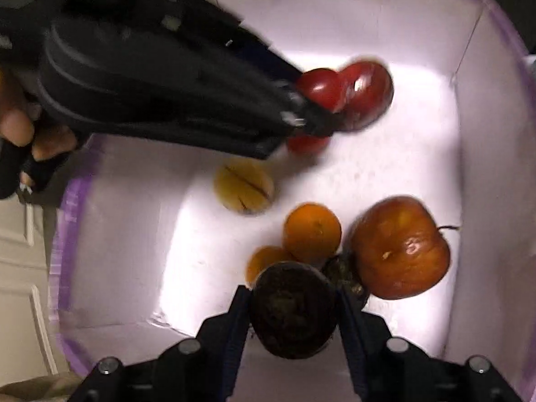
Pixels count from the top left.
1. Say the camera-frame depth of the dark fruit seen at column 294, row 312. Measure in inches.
4.0 in.
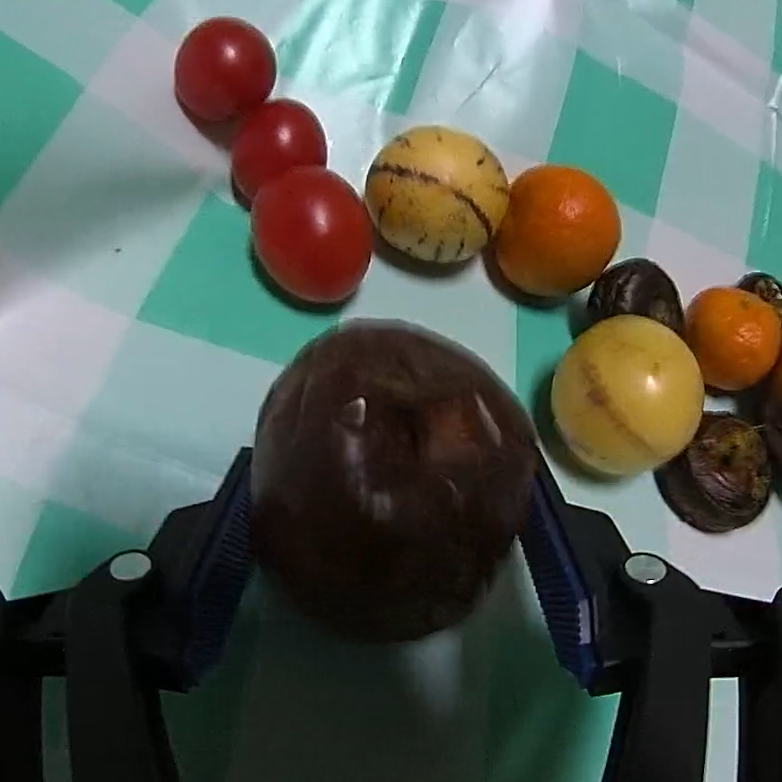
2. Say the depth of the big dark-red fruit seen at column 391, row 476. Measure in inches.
3.2 in.
